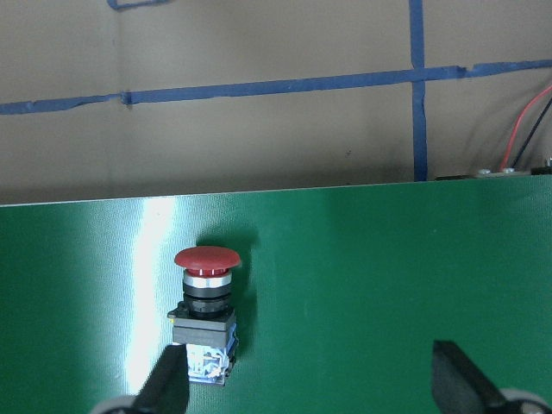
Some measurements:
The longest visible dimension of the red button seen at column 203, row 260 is 4.1 centimetres.
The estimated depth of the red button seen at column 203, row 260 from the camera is 24.6 centimetres.
